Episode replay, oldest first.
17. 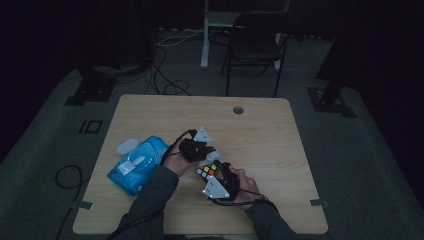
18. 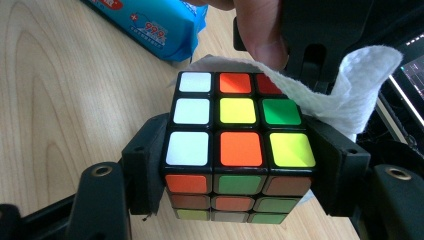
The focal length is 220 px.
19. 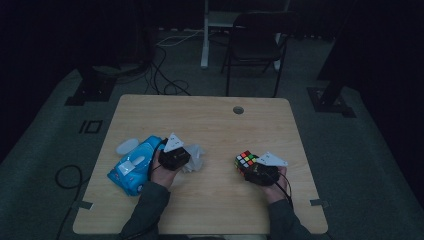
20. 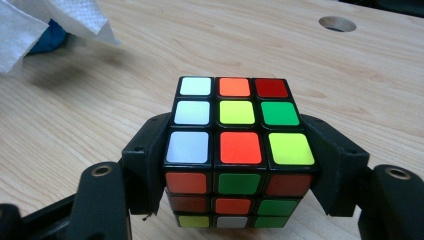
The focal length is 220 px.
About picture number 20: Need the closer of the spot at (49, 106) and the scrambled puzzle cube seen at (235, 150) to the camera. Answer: The scrambled puzzle cube seen at (235, 150).
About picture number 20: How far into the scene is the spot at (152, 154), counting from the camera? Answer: 2.5 in.
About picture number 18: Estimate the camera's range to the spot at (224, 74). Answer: 4.7 in.
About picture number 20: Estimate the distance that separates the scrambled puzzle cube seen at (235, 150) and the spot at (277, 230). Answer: 3.4 in.
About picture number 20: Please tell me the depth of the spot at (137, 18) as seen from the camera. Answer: 12.5 in.
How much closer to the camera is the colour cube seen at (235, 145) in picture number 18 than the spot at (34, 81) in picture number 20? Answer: 5.4 in.
